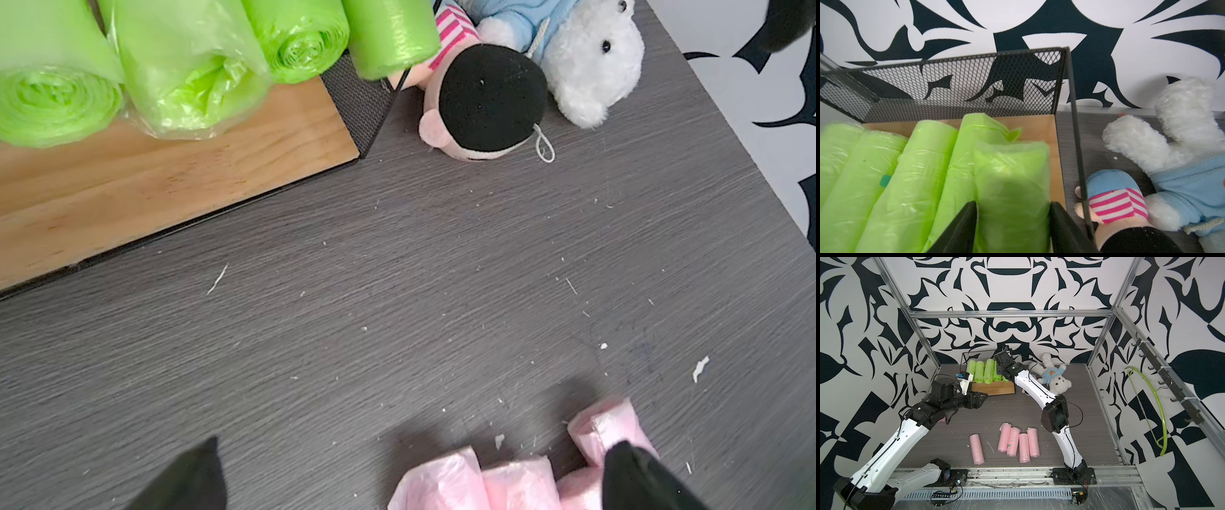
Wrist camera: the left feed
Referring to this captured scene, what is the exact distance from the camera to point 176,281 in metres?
0.352

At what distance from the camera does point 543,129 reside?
533 mm

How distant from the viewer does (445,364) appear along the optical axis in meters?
0.403

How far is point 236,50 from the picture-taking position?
0.603 ft

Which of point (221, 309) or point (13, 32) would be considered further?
point (221, 309)

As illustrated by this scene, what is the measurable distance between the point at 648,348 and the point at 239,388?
0.365 meters

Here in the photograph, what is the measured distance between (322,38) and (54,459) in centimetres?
27.2

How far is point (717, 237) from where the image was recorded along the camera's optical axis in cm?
57.0

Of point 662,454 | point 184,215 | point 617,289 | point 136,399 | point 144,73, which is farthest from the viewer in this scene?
point 617,289

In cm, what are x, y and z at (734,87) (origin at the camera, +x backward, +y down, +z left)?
(-69.0, -22.6, -46.3)

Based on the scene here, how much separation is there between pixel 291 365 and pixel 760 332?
49.0 centimetres

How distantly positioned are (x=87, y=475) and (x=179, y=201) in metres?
0.166

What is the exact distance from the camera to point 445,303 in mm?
421

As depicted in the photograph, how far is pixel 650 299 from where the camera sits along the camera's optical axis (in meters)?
0.503

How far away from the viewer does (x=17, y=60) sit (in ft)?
0.503

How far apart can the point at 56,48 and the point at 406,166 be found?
317 millimetres

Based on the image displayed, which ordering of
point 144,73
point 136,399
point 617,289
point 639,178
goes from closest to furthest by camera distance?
1. point 144,73
2. point 136,399
3. point 617,289
4. point 639,178

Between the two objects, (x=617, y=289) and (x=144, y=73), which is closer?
(x=144, y=73)

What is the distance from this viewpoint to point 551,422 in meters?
0.420

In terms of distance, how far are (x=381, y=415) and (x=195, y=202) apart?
0.650 feet

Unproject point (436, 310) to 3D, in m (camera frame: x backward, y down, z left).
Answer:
(-0.417, 0.040, -0.024)

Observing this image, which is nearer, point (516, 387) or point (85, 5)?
point (85, 5)

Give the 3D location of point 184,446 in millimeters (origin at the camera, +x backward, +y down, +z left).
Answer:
(-323, 110, 140)
